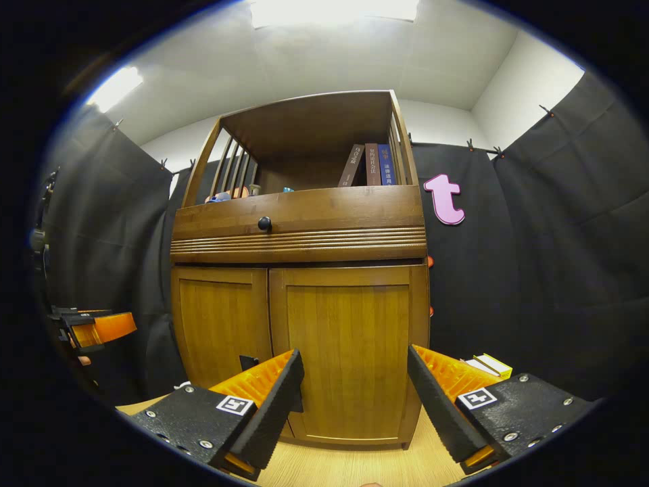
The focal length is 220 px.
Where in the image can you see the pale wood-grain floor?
(348, 466)

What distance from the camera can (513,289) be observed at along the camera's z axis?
2.473ft

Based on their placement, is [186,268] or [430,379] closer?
[430,379]

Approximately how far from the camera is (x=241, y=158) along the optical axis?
2.758 ft

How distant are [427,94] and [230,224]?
2.73 metres

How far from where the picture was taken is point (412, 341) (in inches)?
12.68

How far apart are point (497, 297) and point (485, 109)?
2.32 m

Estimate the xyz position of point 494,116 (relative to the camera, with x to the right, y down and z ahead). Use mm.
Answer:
(1692, -1543, 1324)

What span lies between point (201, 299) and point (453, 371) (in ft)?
1.62

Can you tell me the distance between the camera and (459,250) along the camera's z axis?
875 mm

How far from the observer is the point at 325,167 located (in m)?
0.91

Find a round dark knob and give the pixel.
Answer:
(264, 222)

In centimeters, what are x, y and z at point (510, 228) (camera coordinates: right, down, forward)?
(98.9, -9.8, 83.7)

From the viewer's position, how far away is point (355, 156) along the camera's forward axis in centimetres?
70.1

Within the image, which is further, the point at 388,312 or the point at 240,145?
the point at 240,145

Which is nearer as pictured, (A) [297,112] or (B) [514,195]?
(A) [297,112]

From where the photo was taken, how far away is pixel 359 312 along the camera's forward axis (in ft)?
1.18

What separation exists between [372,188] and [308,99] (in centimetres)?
53.1

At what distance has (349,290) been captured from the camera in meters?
0.37
